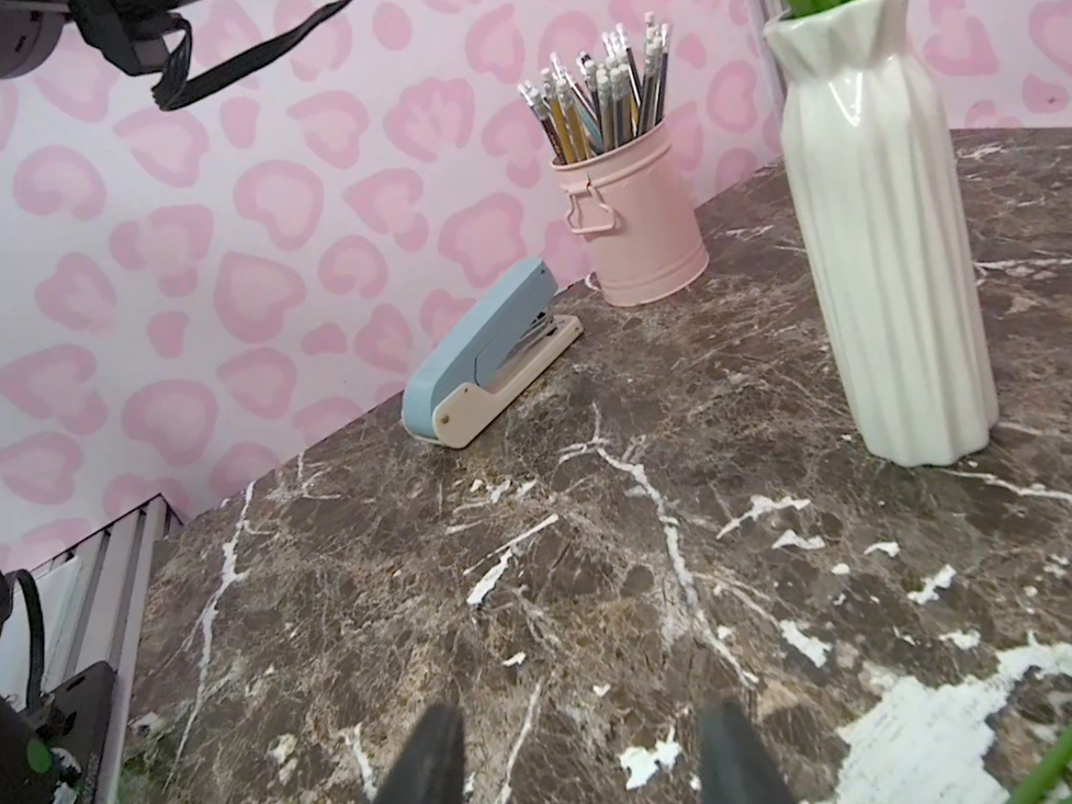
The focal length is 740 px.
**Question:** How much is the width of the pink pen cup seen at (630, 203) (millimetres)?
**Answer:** 89 mm.

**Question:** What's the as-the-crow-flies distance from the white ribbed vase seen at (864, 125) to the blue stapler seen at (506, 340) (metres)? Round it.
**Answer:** 0.31 m.

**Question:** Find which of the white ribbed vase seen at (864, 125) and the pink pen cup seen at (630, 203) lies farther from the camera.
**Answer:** The pink pen cup.

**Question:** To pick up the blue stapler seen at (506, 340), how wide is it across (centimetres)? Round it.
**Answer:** 6 cm.

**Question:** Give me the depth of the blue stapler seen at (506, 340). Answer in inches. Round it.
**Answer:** 20 in.

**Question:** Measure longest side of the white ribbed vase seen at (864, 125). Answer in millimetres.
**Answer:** 178 mm.

